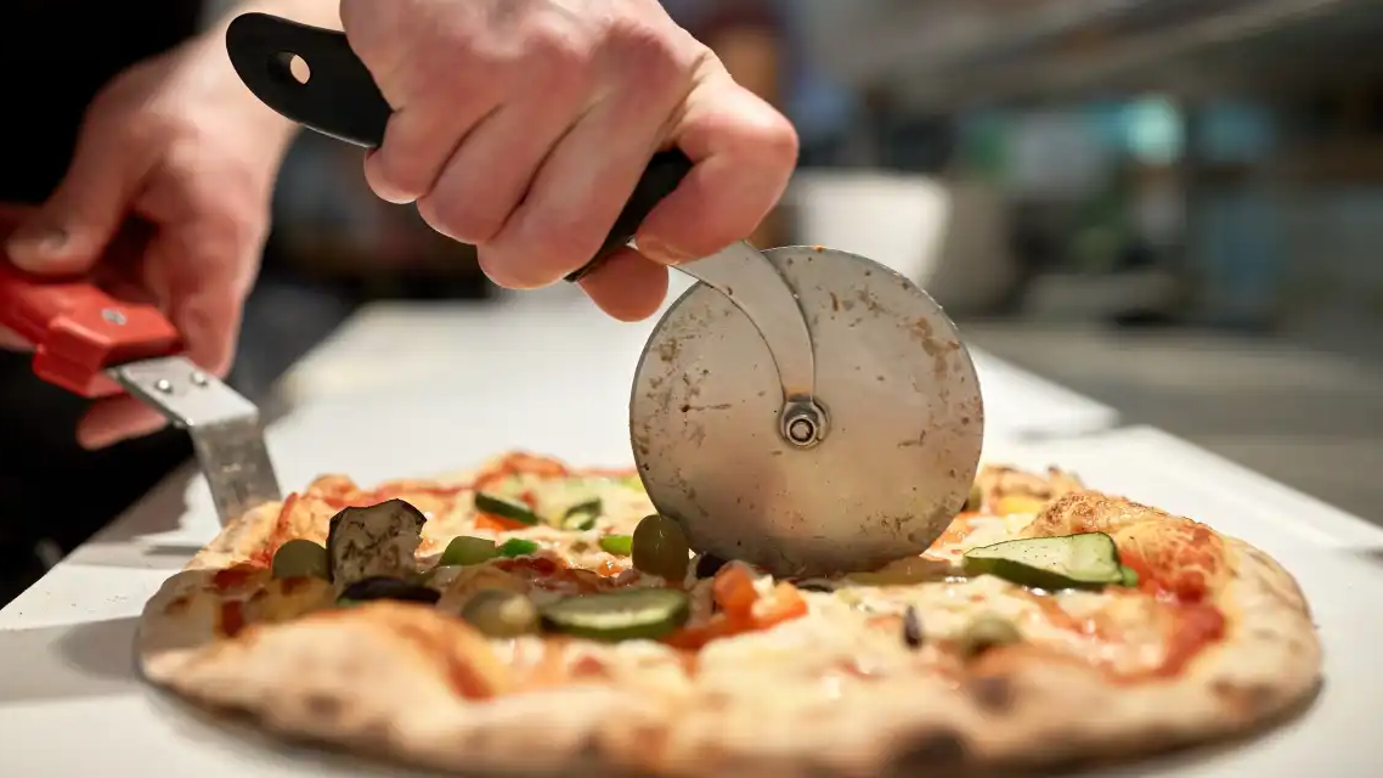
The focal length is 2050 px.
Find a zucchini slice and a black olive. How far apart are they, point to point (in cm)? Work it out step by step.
Zucchini slice: pixel (1053, 562), depth: about 58.3 cm
Black olive: pixel (389, 591), depth: about 56.2 cm
Offset across the image: about 18.6 cm
Depth offset = 58.3 - 56.2 = 2.1 cm
Straight-line distance = sqrt(offset across the image^2 + depth offset^2) = sqrt(18.6^2 + 2.1^2) = 18.7 cm
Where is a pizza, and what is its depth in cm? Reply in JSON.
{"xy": [716, 640], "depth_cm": 53.9}
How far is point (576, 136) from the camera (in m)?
0.56
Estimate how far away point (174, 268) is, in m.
0.79
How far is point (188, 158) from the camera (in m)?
0.79
